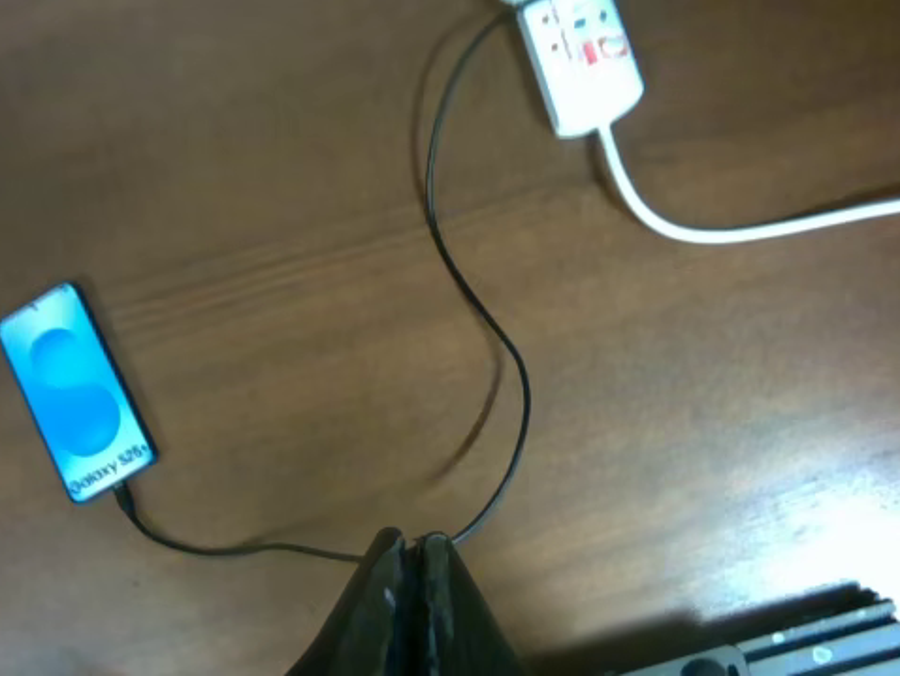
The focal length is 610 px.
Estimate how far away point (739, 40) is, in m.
0.450
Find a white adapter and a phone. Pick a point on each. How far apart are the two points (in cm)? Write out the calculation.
White adapter: at (580, 51), depth: about 43.4 cm
Phone: at (78, 400), depth: about 46.1 cm
Offset in the image plane: about 45.1 cm
Depth offset = 46.1 - 43.4 = 2.7 cm
Distance = sqrt(offset in the image plane^2 + depth offset^2) = sqrt(45.1^2 + 2.7^2) = 45.2 cm
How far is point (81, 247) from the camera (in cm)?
48.4
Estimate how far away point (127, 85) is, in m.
0.497
